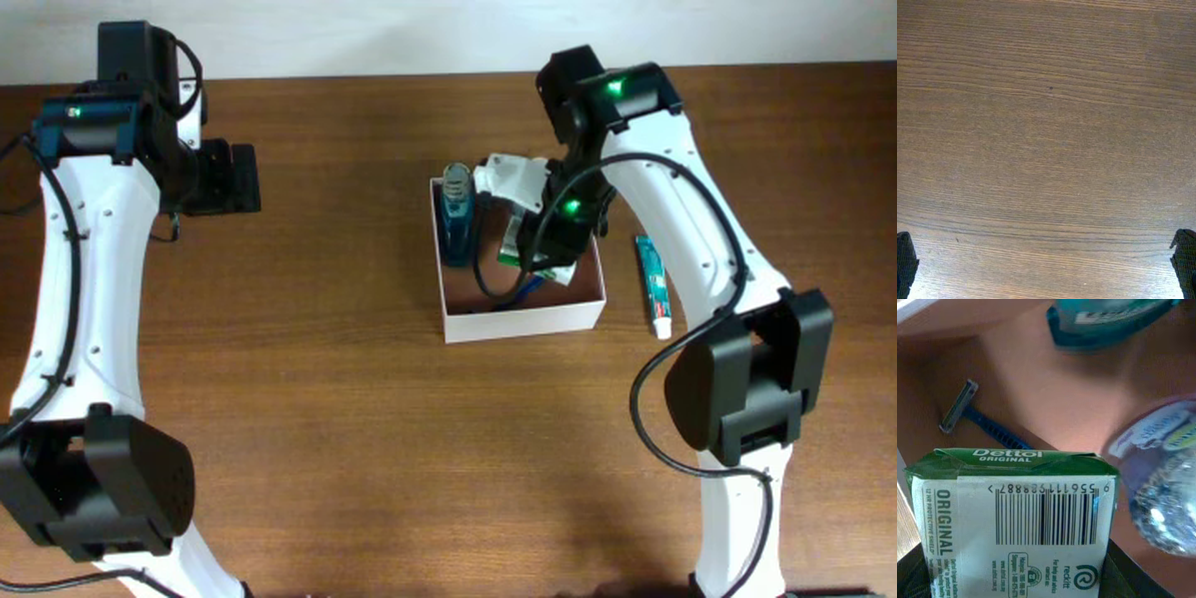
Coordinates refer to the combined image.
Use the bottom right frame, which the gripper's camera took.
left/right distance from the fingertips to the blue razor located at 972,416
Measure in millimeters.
Something like 28 millimeters left.
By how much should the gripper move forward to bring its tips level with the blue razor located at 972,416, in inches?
Roughly 5.3 inches.
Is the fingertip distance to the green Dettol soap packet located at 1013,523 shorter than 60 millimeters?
Yes.
